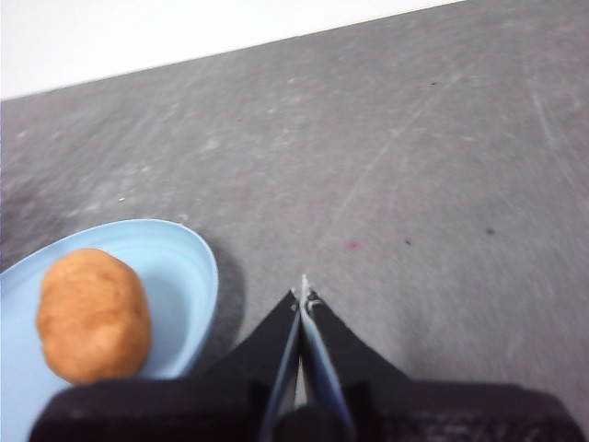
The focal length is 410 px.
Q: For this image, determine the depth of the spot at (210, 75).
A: 25.3 inches
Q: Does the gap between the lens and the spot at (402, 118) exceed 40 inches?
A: no
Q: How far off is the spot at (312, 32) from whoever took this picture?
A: 27.5 inches
